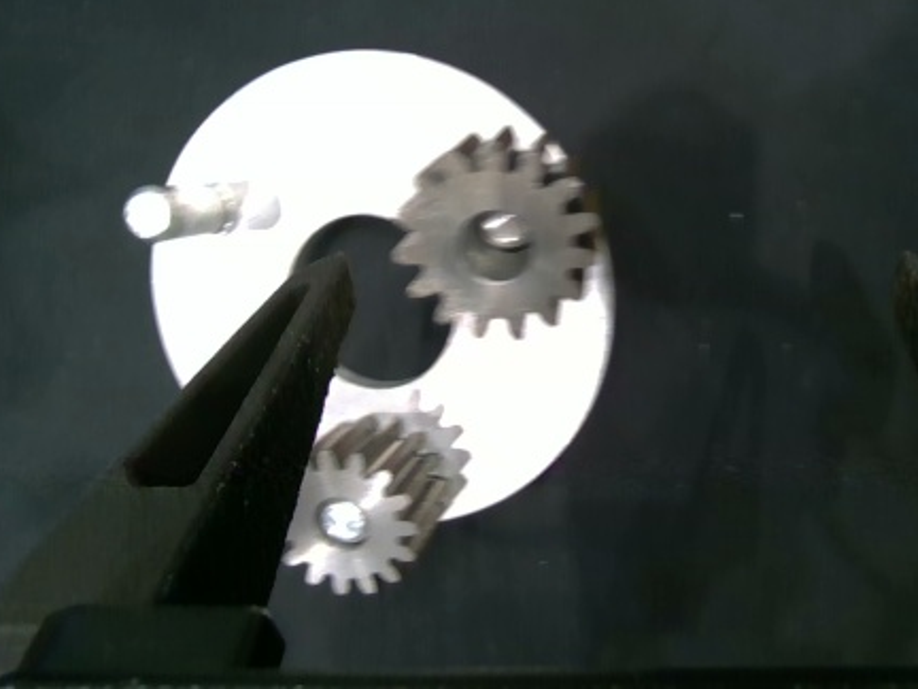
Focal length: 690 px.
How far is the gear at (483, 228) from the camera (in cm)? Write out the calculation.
Actual span ≈ 4.0 cm
Edges: (408, 202), (586, 265)
Span in the image = √((586 − 408)² + (265 − 202)²) = 189 px
Depth = focal length × actual span ÷ span in the image = 690 × 4.0 ÷ 189 = 14.6 cm
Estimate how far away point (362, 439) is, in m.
0.185
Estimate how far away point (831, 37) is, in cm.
17.1
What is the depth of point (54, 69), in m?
0.205
